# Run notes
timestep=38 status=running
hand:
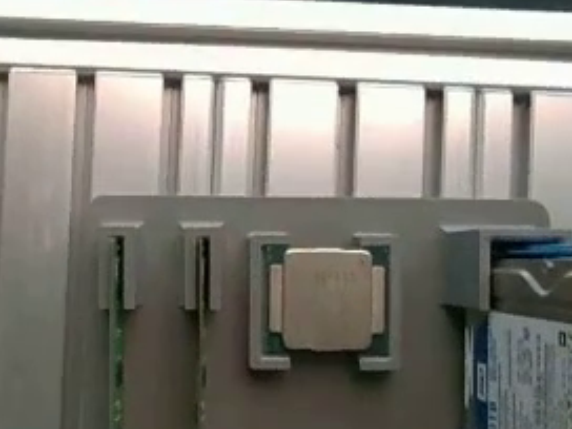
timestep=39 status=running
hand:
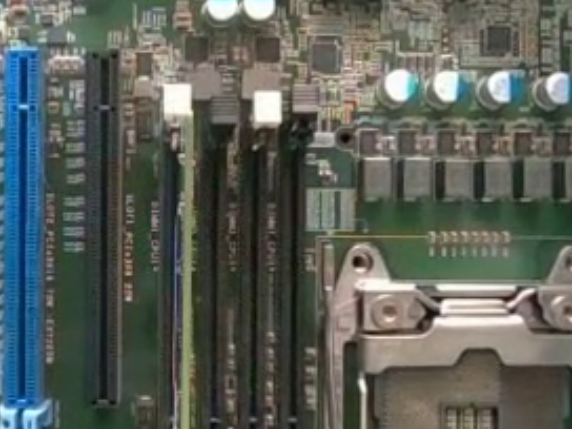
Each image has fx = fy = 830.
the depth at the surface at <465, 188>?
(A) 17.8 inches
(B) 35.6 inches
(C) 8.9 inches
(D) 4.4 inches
C
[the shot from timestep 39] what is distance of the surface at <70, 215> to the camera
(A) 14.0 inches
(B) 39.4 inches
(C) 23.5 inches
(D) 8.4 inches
D
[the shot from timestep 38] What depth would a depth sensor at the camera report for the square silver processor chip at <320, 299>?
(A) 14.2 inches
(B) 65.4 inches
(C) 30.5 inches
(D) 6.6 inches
A
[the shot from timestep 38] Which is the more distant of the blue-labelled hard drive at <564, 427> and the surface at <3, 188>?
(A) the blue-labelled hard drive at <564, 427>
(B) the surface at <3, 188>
B
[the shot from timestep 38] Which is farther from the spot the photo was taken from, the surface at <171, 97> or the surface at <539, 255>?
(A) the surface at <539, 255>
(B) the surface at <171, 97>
B
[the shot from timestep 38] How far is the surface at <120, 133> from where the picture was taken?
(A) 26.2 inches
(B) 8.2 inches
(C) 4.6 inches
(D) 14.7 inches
D
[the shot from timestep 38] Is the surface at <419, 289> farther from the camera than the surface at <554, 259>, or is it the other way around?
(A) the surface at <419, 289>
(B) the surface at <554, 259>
A
